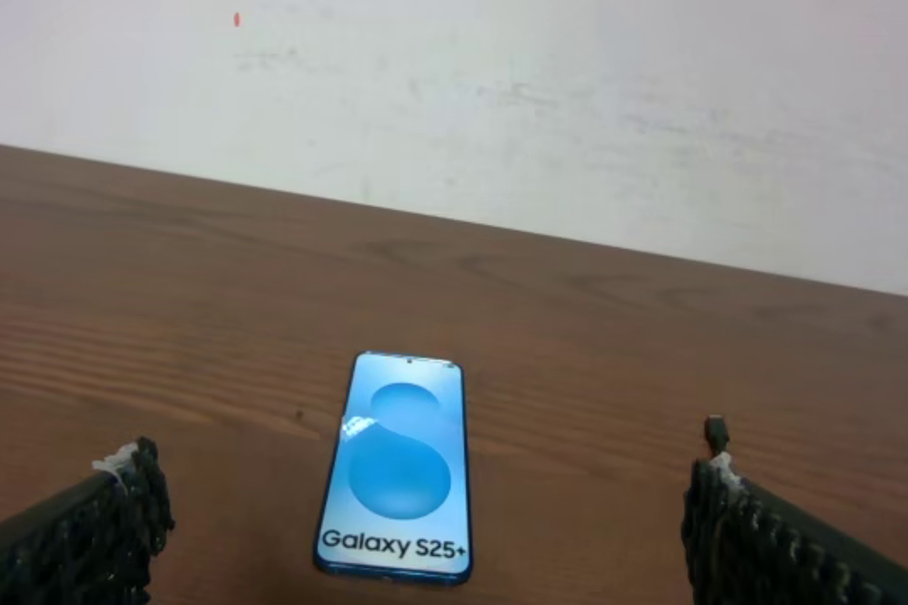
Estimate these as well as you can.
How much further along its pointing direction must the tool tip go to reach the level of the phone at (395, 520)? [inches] The phone at (395, 520): 4.9 in.
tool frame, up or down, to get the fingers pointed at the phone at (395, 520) You'd move down.
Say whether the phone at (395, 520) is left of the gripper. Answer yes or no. yes
